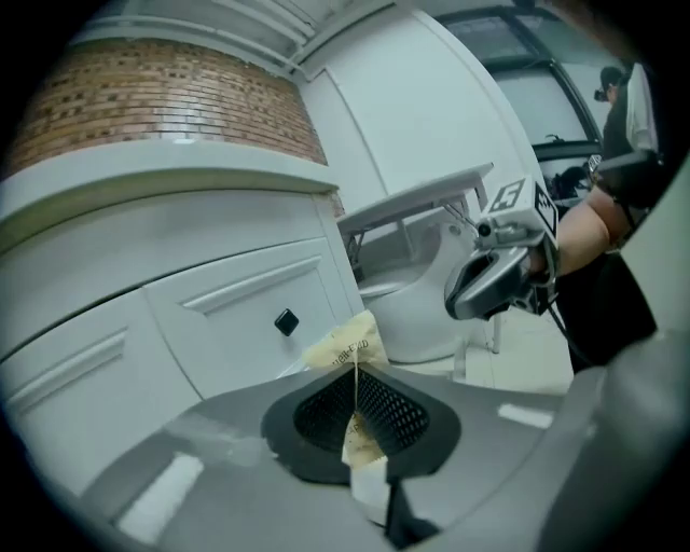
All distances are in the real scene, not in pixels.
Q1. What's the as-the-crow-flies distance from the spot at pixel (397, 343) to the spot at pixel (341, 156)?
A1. Best guess: 1280 millimetres.

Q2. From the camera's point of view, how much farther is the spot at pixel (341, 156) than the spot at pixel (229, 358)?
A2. I'd say 894 millimetres.

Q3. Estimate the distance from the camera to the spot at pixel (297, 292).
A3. Looks like 251 millimetres.

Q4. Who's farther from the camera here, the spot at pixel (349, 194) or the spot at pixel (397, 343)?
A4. I'd go with the spot at pixel (349, 194).

